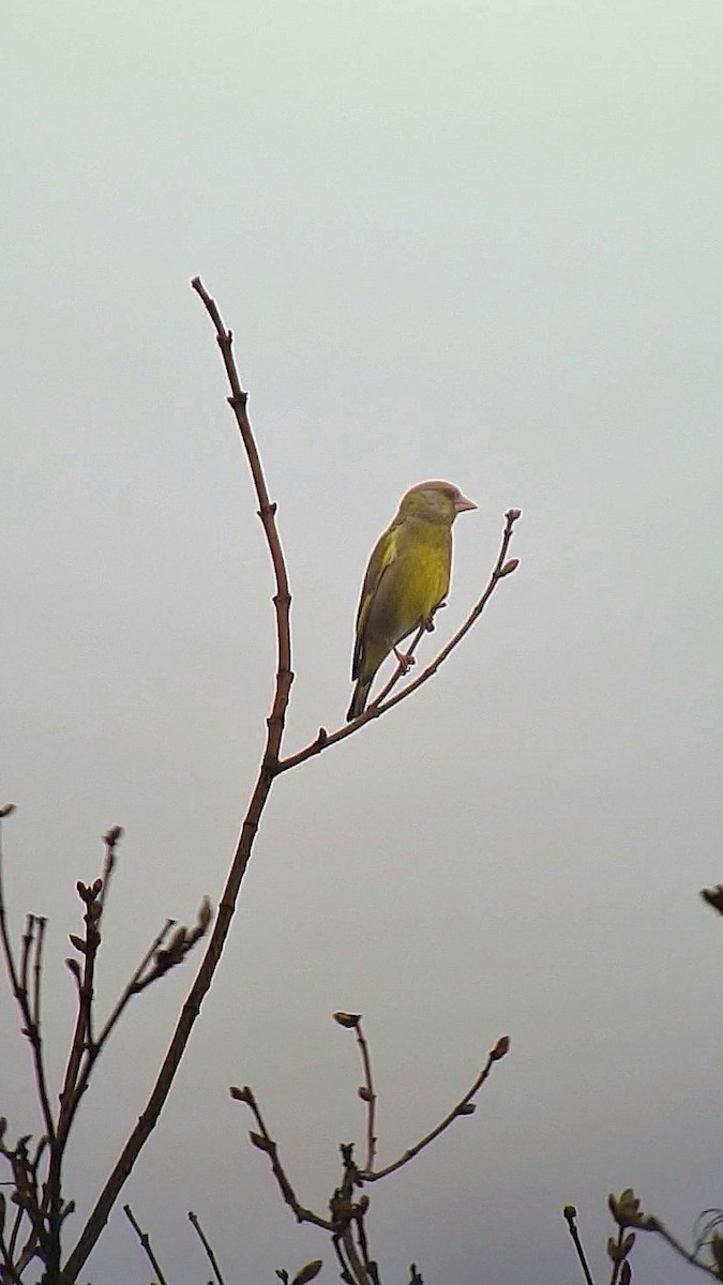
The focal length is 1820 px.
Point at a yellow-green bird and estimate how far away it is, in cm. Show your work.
Pixel: (403, 579)
Edge pixels: (346, 715), (447, 482)
Size in pixels = √((447 - 346)² + (715 - 482)²) = 254 px
Actual size ≈ 14.3 cm
Depth = focal length · actual size / size in pixels = 1820 · 14.3 / 254 = 102.5 cm
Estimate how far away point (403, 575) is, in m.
1.016
